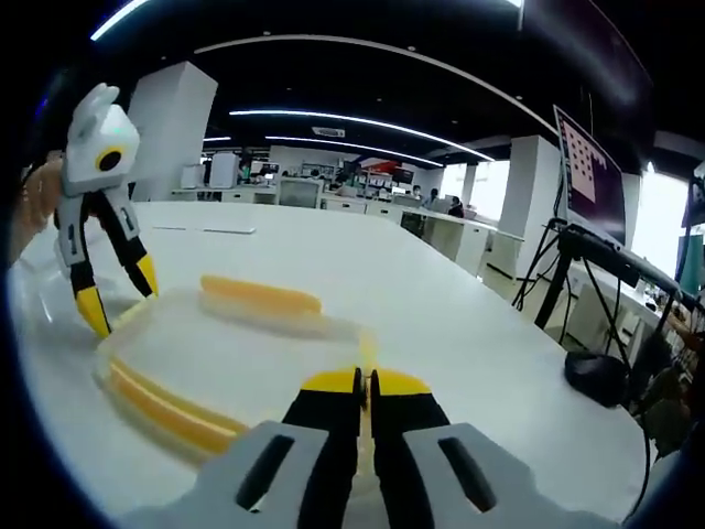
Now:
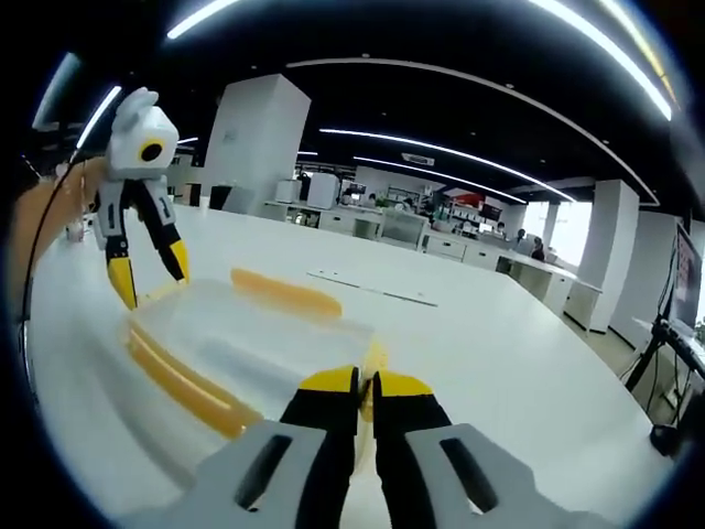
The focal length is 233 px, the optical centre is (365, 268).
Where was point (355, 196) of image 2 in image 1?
[268, 176]
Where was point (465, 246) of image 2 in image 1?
[365, 205]
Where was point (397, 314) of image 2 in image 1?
[197, 241]
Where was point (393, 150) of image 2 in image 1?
[304, 125]
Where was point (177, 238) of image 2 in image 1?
moved
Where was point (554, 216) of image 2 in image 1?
[473, 176]
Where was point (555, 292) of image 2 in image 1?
[469, 242]
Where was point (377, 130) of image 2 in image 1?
[286, 107]
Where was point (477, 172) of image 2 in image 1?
[390, 139]
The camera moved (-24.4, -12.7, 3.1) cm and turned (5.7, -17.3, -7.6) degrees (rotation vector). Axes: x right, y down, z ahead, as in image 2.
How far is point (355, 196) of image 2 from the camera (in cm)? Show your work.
In image 1: (268, 176)
Lens distortion: too large to triangulate
Depth ≈ 489.0 cm
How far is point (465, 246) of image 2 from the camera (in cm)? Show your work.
In image 1: (365, 205)
Lens distortion: too large to triangulate
Depth ≈ 222.6 cm
